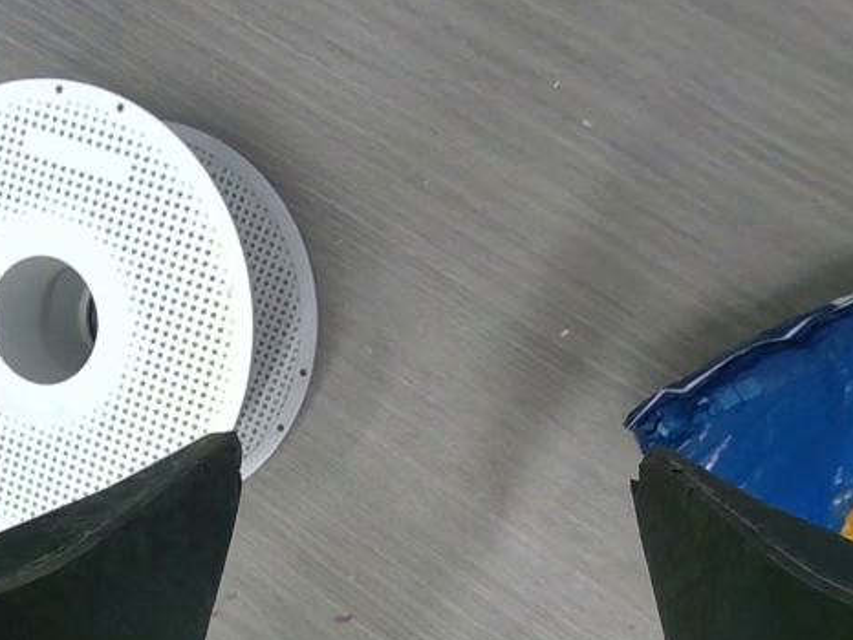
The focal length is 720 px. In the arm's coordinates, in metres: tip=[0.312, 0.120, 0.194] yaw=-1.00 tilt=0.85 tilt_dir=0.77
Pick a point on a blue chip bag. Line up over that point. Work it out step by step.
Blue chip bag: at (830, 416)
Spot straight below the gripper: (528, 393)
Offset right in the image ≈ 0.115 m
Offset up in the image ≈ -0.002 m
Image right, in the arm's axes = (cos(yaw), sin(yaw)) = (cos(-1.00), sin(-1.00)) = (0.540, -0.841)
Image up, in the arm's axes = (-sin(yaw), cos(yaw)) = (0.841, 0.540)
Move = offset right × image right + offset up × image up = 0.115 × (0.540, -0.841) + (-0.002) × (0.841, 0.540) = (0.060, -0.098) m
Target = tip + move = (0.312, 0.120) + (0.060, -0.098) = (0.372, 0.022) m
Distance to move = √(0.060² + (-0.098)²) = 0.115 m
Already lined up (within 0.02 m)? 0.115 ≥ 0.02, so no
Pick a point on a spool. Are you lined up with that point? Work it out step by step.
Spool: at (68, 251)
Spot straight below the gripper: (528, 393)
Offset right in the image ≈ -0.184 m
Offset up in the image ≈ 0.059 m
Image right, in the arm's axes = (cos(yaw), sin(yaw)) = (cos(-1.00), sin(-1.00)) = (0.540, -0.841)
Image up, in the arm's axes = (-sin(yaw), cos(yaw)) = (0.841, 0.540)
Move = offset right × image right + offset up × image up = -0.184 × (0.540, -0.841) + 0.059 × (0.841, 0.540) = (-0.050, 0.187) m
Target = tip + move = (0.312, 0.120) + (-0.050, 0.187) = (0.262, 0.307) m
Distance to move = √((-0.050)² + 0.187²) = 0.194 m
Lined up (within 0.02 m)? 0.194 ≥ 0.02, so no
